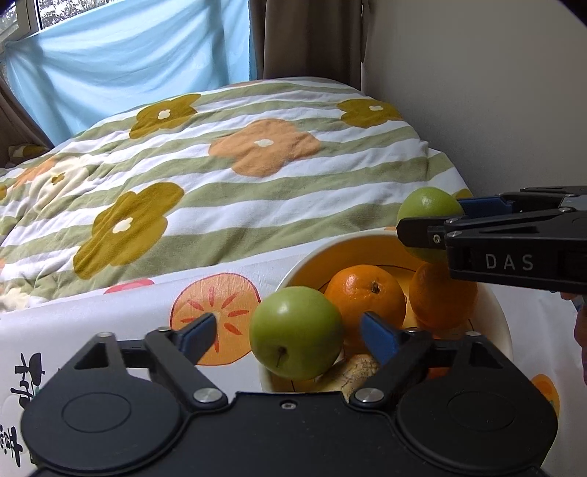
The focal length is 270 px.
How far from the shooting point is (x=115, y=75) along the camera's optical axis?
915 millimetres

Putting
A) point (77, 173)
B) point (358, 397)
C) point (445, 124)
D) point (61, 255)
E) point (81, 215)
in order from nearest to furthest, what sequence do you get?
point (358, 397)
point (61, 255)
point (81, 215)
point (77, 173)
point (445, 124)

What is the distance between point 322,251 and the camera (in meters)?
0.21

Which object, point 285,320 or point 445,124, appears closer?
point 285,320

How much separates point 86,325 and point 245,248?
0.32 m

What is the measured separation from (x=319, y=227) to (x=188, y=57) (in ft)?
3.84

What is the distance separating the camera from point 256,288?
23.4 centimetres

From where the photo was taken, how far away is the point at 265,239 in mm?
505

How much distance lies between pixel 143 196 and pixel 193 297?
1.512 feet

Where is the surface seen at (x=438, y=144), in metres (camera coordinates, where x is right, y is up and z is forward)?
(0.550, 0.402, 0.835)

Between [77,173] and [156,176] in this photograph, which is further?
[77,173]

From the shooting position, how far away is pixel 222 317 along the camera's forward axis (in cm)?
21.7

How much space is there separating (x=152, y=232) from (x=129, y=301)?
1.003 feet

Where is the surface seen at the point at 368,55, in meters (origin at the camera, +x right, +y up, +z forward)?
(0.369, 0.925, 0.982)

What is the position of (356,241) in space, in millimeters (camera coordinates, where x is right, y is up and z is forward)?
(55, 10, 220)

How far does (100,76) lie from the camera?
88.0 centimetres

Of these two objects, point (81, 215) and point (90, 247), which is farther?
point (81, 215)

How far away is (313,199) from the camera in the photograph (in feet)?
1.84

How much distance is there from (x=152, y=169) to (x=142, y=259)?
0.31m

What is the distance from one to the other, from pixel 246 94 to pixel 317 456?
1046mm

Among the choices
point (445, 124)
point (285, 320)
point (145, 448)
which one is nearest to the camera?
point (145, 448)

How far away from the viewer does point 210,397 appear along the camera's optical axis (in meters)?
0.06

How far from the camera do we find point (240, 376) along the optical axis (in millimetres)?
189
